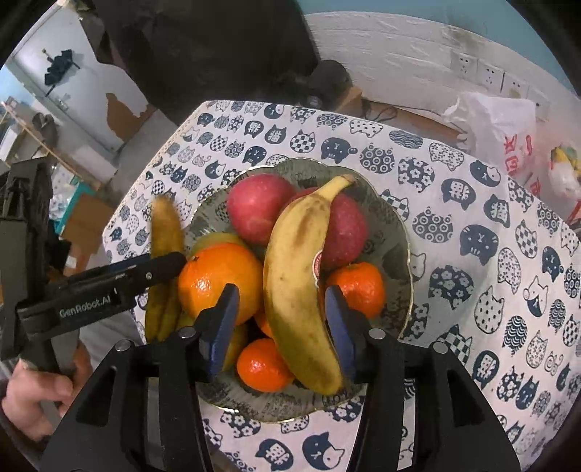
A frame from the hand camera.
### Of the patterned plate @ [396, 232] and point [293, 92], which is a longer way from the camera? (Use unknown if it's out of view.)
Point [293, 92].

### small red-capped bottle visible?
No.

### In this picture, how far from the camera is point [342, 247]?
15.9 cm.

